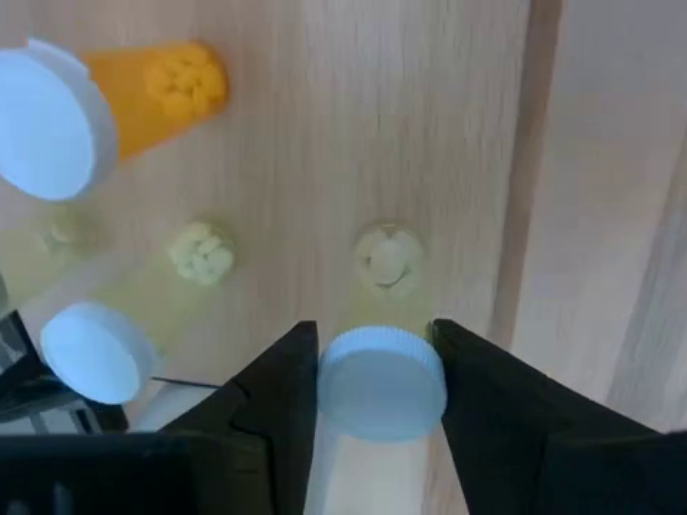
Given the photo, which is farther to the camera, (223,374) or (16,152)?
(223,374)

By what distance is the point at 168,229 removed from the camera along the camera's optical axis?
16.1 centimetres

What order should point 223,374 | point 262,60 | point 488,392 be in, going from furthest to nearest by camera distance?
1. point 223,374
2. point 262,60
3. point 488,392

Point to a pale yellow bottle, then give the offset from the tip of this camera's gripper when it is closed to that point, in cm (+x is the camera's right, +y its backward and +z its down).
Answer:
(368, 394), offset (-0.2, 1.7, 0.7)

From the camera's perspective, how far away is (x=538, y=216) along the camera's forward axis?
0.593 ft

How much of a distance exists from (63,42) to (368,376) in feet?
0.444

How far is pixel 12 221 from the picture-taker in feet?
0.573

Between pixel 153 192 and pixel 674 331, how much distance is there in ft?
0.687

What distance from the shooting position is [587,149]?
166mm

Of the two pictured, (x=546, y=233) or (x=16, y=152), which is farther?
(x=546, y=233)

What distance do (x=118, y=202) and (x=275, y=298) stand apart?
6.5cm

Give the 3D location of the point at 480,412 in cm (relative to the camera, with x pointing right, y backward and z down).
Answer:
(2.3, -7.8, 2.6)

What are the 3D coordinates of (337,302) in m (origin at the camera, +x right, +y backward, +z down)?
(-0.002, -0.161, 0.016)

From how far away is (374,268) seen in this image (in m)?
0.152

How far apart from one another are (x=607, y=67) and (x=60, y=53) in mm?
157

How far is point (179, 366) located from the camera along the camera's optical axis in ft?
0.635

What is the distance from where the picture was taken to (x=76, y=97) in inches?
3.07

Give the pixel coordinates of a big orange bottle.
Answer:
[55,116]

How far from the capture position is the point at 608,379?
0.208 meters
